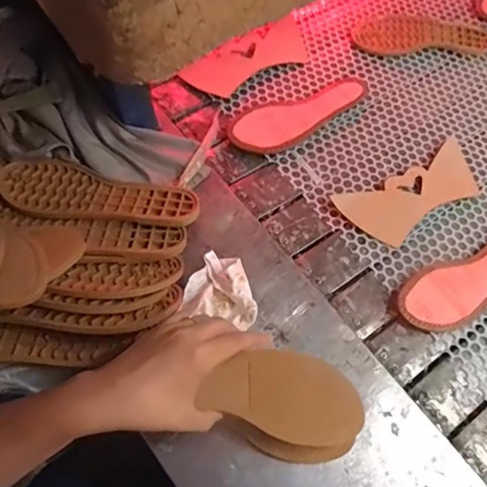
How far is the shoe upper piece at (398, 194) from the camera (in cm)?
60.7
